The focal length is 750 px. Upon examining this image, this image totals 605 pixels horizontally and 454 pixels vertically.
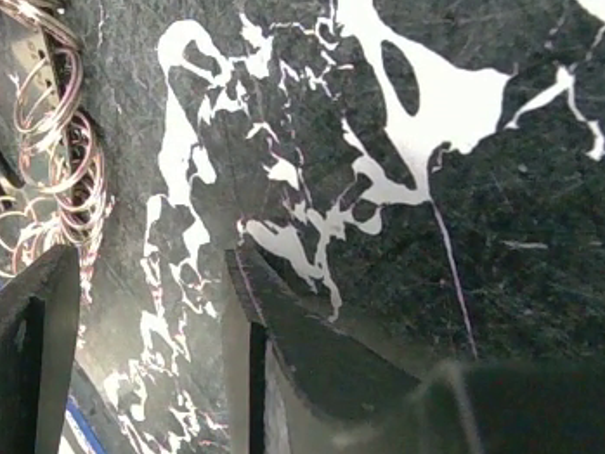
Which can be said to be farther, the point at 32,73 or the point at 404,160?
the point at 32,73

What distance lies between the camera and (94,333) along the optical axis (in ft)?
0.881

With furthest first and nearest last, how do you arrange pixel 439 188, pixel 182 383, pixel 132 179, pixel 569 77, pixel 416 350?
pixel 182 383 → pixel 132 179 → pixel 416 350 → pixel 439 188 → pixel 569 77

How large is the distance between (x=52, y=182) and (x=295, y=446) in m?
0.154

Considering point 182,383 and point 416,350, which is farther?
point 182,383

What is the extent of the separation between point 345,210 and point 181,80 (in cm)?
4.3

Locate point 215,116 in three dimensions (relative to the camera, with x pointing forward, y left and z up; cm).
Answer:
(13.5, 1.6, 2.0)

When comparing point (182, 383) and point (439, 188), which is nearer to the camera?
point (439, 188)

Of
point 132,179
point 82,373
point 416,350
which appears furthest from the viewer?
point 82,373

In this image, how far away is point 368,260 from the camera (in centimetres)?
12.2

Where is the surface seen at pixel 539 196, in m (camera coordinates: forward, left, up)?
(0.091, -0.027, 0.004)

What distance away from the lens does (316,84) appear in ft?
0.362

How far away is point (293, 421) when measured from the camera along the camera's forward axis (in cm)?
6.8

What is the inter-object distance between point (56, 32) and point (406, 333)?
10.3cm

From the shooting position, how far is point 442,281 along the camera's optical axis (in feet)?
0.364

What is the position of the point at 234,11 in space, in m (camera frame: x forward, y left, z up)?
(0.116, 0.011, 0.034)

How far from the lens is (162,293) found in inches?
7.75

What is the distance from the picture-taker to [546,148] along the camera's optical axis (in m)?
0.087

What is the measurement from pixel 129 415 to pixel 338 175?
198 mm

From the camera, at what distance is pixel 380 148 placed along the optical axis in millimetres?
107

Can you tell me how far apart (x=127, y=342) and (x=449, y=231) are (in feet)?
0.523

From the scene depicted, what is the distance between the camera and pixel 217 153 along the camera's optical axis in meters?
0.141
